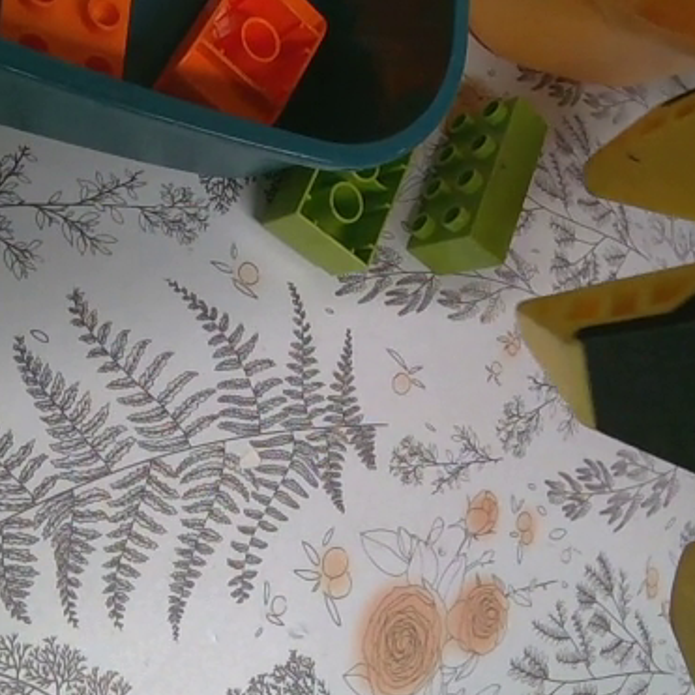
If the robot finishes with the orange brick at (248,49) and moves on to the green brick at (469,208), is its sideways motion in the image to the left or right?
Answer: right
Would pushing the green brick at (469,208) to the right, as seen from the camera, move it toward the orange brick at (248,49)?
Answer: no
